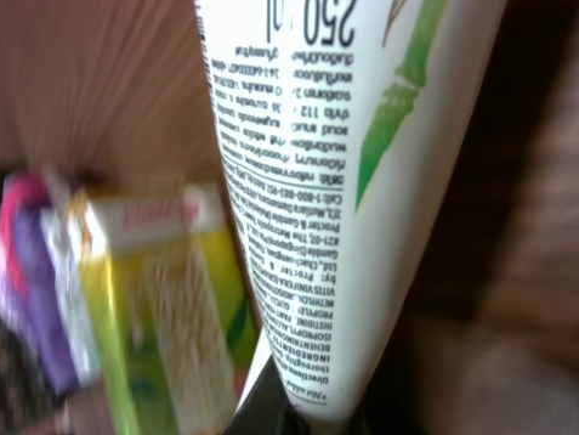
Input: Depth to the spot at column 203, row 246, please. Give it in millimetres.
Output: It's about 159 mm away.
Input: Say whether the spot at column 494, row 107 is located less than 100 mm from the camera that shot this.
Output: yes
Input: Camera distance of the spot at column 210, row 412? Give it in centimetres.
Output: Roughly 15.3 cm from the viewpoint.
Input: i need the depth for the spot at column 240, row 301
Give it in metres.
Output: 0.163 m.
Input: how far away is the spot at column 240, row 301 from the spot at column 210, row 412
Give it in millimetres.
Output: It comes to 43 mm.
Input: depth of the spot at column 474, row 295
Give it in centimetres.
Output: Approximately 9.5 cm.
